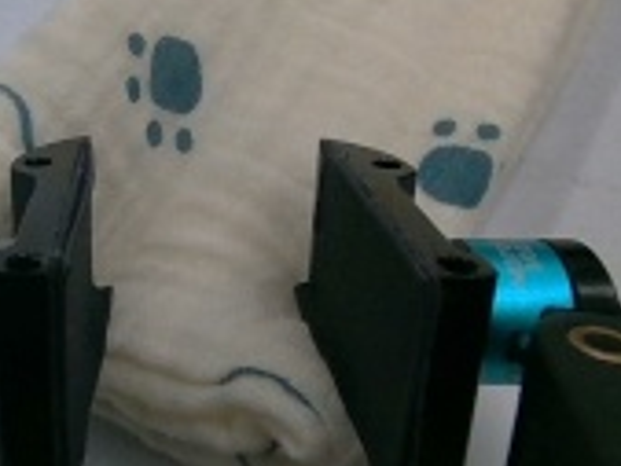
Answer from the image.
Q: is the camera less than 2 inches away from the spot at pixel (x=270, y=273)
Answer yes or no.
A: no
Q: depth of the spot at pixel (x=597, y=108) relative to the spot at pixel (x=402, y=317), how much more
A: 2.9 inches
Q: Which one is more distant from the lens: the spot at pixel (x=343, y=56) or the spot at pixel (x=273, y=266)?
A: the spot at pixel (x=343, y=56)
Q: How far is the spot at pixel (x=273, y=266) located from the spot at pixel (x=402, y=317)?
A: 1.1 inches
Q: I'd like the distance from the camera to the spot at pixel (x=170, y=34).
A: 4.3 inches
Q: What's the depth to the spot at pixel (x=203, y=119)?
A: 4.3 inches
